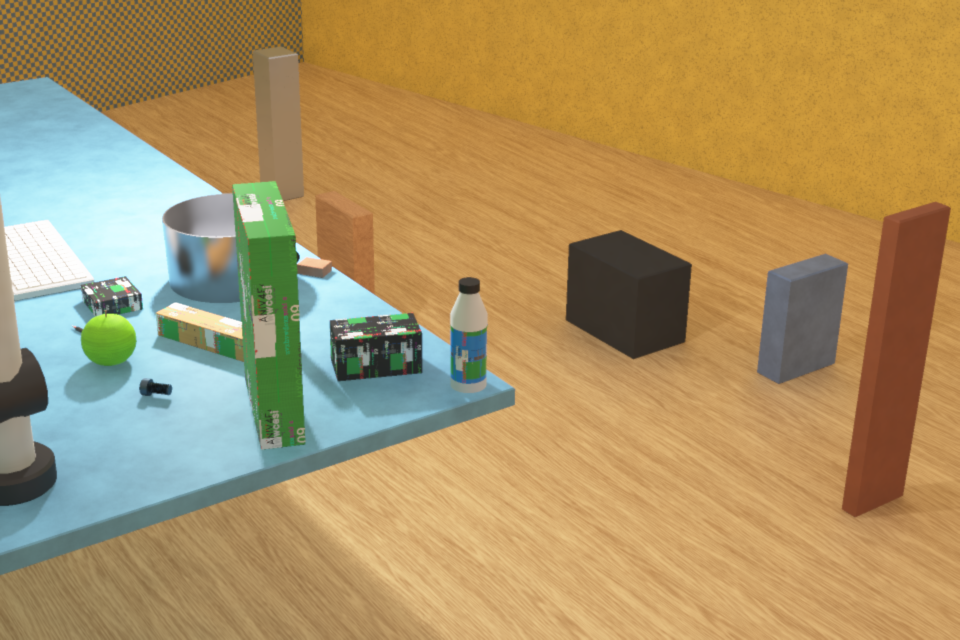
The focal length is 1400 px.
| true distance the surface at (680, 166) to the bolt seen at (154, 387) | 3.61 metres |
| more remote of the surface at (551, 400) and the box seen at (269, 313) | the surface at (551, 400) |
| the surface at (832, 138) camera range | 4.83 metres |
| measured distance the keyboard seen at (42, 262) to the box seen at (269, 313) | 0.76 metres |
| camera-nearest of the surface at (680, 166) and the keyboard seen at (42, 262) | the keyboard seen at (42, 262) |
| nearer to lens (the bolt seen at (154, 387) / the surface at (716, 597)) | the bolt seen at (154, 387) |
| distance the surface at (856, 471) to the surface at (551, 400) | 0.84 metres |
